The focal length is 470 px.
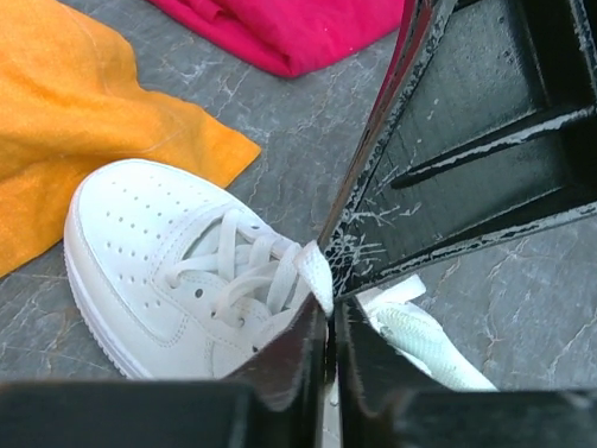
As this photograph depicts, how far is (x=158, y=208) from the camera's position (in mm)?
234

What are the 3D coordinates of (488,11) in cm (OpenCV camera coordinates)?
(4.5, -5.0, 10.7)

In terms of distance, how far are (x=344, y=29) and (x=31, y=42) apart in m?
0.237

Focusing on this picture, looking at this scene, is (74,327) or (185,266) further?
(74,327)

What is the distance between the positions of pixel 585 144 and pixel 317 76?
0.963 ft

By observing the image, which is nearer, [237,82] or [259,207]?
[259,207]

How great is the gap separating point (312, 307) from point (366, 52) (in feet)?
1.072

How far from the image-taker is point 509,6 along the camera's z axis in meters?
0.107

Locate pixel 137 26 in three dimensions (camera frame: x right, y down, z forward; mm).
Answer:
(-121, -149, 368)

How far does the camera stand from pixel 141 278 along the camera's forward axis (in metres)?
0.218

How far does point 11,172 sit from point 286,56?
7.98 inches

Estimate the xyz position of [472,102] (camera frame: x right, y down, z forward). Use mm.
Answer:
(43, -30, 112)

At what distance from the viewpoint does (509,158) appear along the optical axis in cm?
11.5

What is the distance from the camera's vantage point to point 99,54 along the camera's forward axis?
0.929ft

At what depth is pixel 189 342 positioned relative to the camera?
0.672 ft

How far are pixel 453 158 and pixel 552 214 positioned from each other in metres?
0.028

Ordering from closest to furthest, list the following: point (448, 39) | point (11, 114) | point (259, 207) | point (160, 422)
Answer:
point (160, 422) → point (448, 39) → point (11, 114) → point (259, 207)

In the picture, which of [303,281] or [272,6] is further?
[272,6]

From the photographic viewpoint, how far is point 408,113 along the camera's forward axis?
0.114 m

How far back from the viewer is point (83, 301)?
0.238 metres

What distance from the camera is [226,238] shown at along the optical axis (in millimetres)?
212

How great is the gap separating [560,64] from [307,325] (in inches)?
3.36

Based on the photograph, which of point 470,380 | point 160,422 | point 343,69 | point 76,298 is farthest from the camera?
point 343,69
